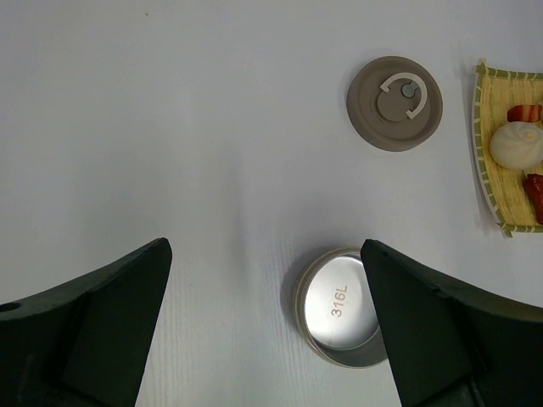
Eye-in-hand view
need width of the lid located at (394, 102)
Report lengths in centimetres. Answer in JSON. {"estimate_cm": 11}
